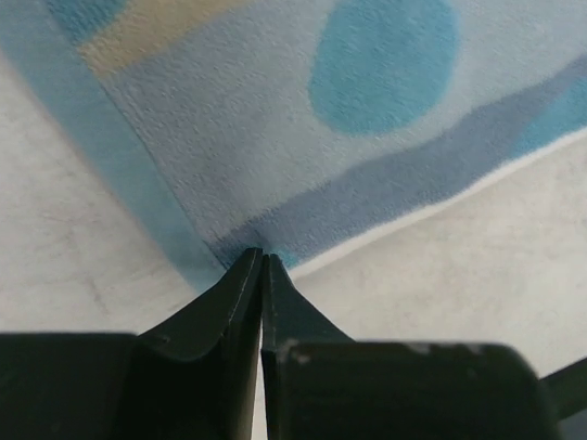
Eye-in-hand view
How much more depth does the point at <468, 296> have than the point at <500, 183>?
A: 10.1 cm B: 4.9 cm C: 2.4 cm D: 1.1 cm
Answer: B
How much more depth does the point at <361, 316> have than the point at <382, 120>?
A: 3.2 cm B: 31.8 cm C: 14.7 cm D: 6.8 cm
Answer: D
How much more depth does the point at <553, 260> have than the point at <322, 316>?
A: 13.7 cm B: 3.5 cm C: 7.0 cm D: 1.8 cm
Answer: A
Camera-to-point at <540, 320> range?
A: 26.9 cm B: 90.4 cm C: 165.8 cm D: 49.3 cm
Answer: A
How far is the point at <500, 183> located from the point at <540, 320>?
A: 2.1 cm B: 14.1 cm C: 3.9 cm D: 7.4 cm
Answer: B
